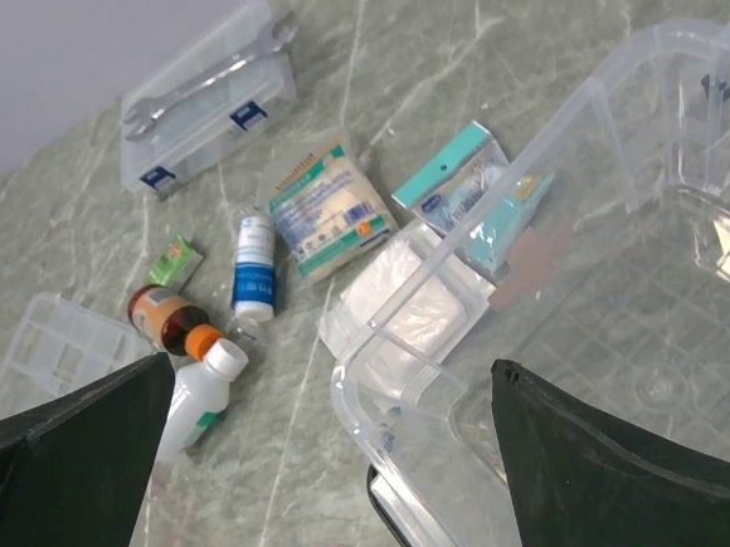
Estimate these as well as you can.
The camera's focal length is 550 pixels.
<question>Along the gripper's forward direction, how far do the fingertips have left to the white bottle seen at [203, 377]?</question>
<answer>around 137 mm</answer>
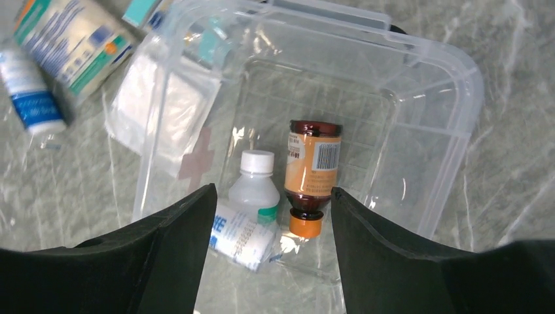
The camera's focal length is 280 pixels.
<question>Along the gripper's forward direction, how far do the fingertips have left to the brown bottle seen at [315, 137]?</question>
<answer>around 75 mm</answer>
